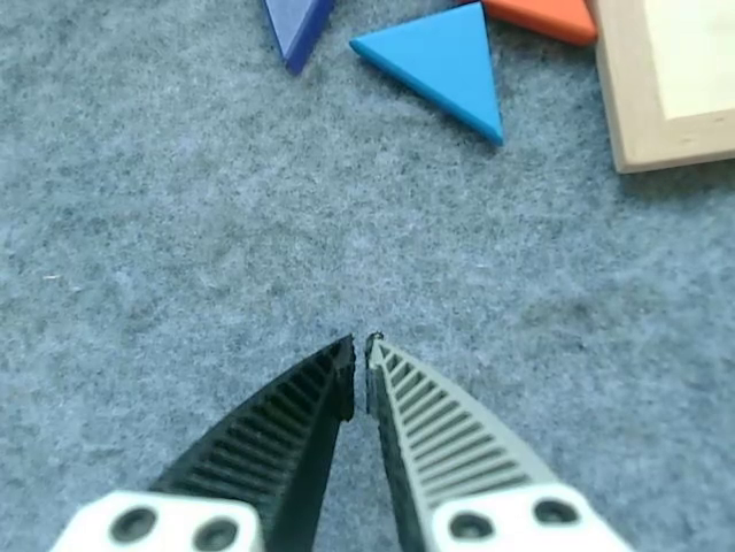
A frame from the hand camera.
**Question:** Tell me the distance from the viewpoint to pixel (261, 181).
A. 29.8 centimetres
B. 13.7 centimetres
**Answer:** B

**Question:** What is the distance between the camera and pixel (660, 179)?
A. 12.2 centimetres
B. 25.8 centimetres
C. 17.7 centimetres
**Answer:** A

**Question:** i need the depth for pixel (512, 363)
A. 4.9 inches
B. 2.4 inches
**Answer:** A

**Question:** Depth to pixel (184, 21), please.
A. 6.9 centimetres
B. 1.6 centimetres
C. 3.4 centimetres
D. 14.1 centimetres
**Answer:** D

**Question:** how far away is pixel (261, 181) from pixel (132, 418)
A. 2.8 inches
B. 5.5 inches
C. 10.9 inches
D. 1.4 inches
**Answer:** A

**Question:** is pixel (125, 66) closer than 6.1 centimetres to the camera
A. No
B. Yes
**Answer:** A

